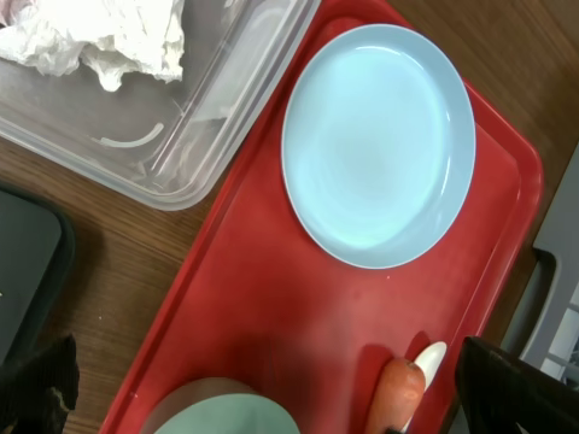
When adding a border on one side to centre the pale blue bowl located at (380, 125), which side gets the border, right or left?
right

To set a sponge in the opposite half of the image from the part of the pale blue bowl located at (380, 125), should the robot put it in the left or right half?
left

